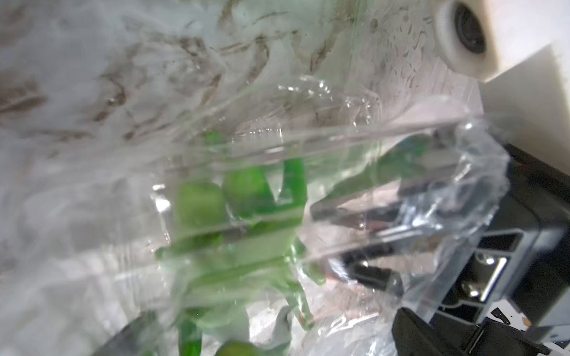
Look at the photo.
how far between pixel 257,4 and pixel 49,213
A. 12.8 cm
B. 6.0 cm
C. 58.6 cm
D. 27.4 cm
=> A
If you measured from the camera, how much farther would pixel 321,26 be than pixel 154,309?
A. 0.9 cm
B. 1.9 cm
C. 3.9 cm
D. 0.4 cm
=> C
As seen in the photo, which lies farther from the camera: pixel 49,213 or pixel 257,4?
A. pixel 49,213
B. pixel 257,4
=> B
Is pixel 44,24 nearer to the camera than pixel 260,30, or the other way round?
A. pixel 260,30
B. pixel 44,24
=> B
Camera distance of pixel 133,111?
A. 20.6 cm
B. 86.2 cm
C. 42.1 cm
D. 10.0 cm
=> D
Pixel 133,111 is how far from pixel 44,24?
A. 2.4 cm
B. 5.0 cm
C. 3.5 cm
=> C
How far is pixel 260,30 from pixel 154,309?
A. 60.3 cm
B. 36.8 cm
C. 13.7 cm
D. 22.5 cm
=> C
